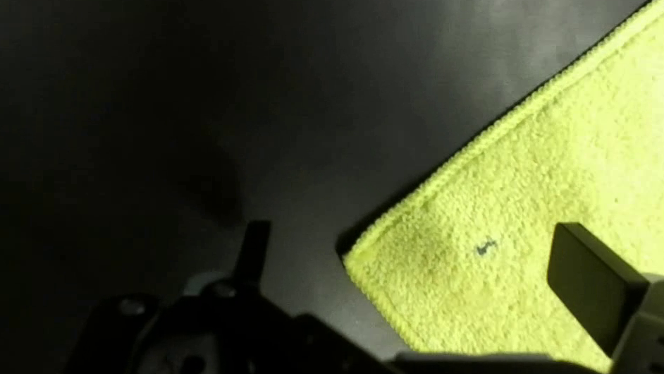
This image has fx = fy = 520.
**Determine whether pixel column 134, row 99 or pixel column 483, row 277 is closer to the camera.**
pixel column 134, row 99

**Determine whether pixel column 173, row 41 or the towel near column 496, row 207 is closer to the camera.**
pixel column 173, row 41

**Determine whether pixel column 394, row 338 or pixel column 391, row 94 is closer to the camera.**
pixel column 391, row 94

